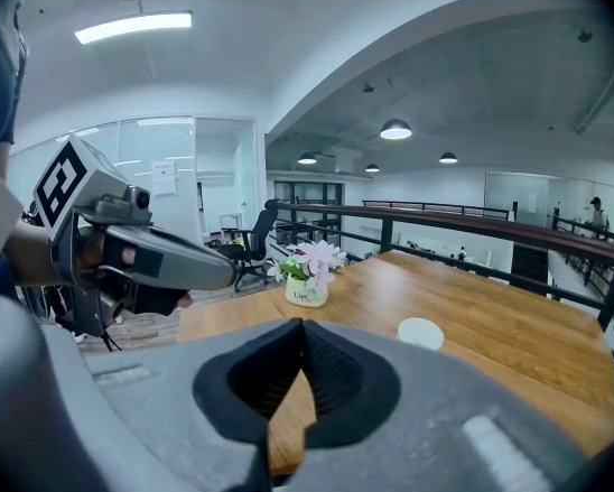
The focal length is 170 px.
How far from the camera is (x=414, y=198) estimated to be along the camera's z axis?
5.839 metres

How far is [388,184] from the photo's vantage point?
21.733 feet

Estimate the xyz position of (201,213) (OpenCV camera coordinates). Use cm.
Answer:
(-328.7, -98.6, 465.1)

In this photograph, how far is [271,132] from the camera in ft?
7.547

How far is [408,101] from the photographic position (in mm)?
2887

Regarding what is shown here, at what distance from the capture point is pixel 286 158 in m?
5.408

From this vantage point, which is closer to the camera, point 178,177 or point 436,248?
point 178,177

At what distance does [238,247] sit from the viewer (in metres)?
2.091

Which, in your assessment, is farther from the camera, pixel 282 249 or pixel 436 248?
pixel 436 248

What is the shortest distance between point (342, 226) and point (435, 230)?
13.561ft

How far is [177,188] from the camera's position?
1912 mm

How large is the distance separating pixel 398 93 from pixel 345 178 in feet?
15.054

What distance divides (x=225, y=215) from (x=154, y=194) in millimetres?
2647

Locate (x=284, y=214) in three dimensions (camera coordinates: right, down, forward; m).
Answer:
(-0.822, -1.126, 5.954)

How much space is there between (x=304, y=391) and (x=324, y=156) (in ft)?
18.876

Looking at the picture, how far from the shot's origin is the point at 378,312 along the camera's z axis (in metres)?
0.431

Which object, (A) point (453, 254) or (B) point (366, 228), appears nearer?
(A) point (453, 254)
